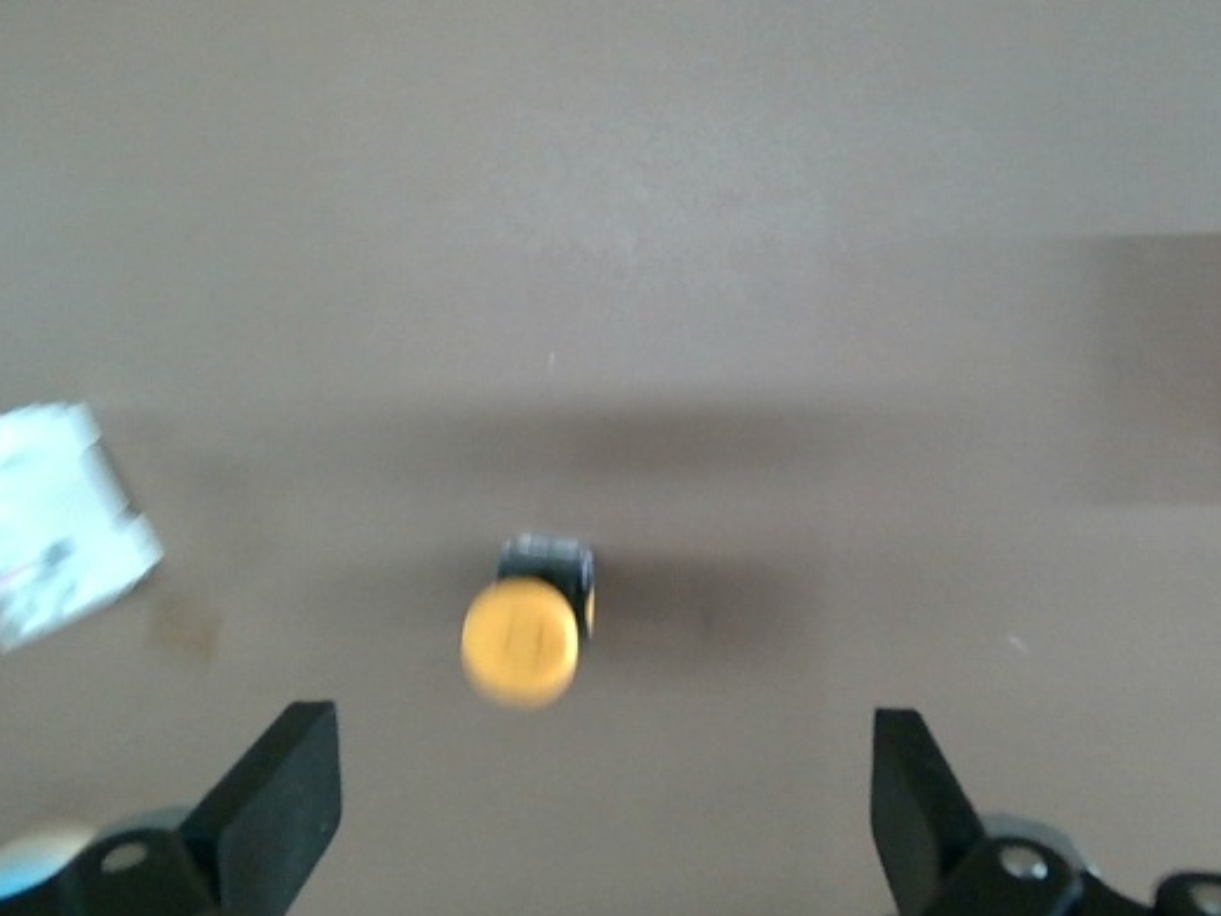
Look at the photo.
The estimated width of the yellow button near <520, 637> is 4 cm.
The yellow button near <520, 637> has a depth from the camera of 30 cm.
